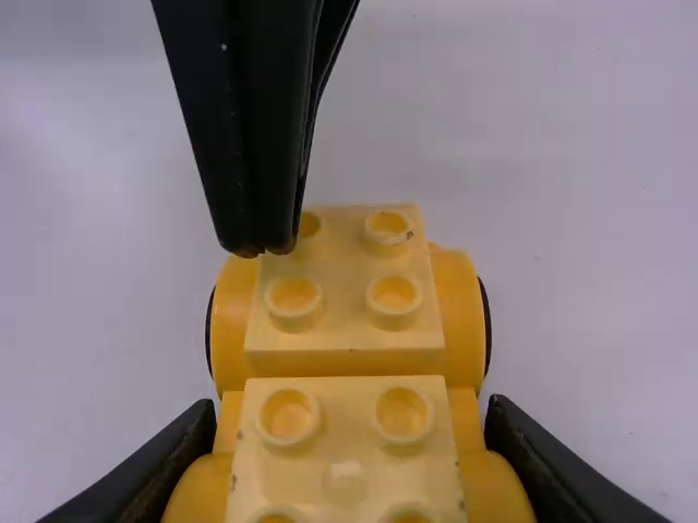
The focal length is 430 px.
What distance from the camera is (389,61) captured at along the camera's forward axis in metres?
0.220

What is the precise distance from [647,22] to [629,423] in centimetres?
24.6

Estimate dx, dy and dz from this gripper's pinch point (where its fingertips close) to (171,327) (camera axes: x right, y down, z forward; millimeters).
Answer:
(-52, -17, 27)

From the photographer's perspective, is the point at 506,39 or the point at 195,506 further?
the point at 506,39

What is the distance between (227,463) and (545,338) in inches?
3.43

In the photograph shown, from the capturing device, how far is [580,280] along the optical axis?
12.8cm

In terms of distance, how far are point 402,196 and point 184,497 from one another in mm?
116

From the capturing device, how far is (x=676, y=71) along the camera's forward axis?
20.4cm

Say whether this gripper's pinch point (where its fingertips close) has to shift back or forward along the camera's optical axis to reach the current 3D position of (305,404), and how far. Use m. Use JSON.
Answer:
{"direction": "back", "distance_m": 0.028}

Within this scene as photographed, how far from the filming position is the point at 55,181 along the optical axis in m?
0.167

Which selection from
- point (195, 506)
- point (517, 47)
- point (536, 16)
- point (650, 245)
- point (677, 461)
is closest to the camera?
point (195, 506)

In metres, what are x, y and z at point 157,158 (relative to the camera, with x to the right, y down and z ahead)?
(-0.079, -0.044, 0.174)

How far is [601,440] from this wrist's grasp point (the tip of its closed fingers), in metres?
0.058

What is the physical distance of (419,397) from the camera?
6.6 centimetres

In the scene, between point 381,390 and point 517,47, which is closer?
point 381,390

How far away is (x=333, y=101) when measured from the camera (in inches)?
7.71

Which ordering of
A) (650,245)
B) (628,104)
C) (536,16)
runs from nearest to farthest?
(650,245) → (628,104) → (536,16)

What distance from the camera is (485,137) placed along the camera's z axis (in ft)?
0.574

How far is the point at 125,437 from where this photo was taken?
103mm

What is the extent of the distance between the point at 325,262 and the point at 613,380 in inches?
3.23

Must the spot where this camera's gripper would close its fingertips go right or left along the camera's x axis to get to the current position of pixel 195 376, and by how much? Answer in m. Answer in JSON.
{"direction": "left", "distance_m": 0.041}

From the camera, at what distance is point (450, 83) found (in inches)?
8.00

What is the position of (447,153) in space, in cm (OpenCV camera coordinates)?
(3.9, -4.5, 16.9)

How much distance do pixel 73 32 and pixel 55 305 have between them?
8.51 inches

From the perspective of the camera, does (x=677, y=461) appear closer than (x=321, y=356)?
No

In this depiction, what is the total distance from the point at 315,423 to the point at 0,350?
108 millimetres

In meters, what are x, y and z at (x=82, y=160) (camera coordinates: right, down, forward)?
(-0.110, -0.044, 0.174)
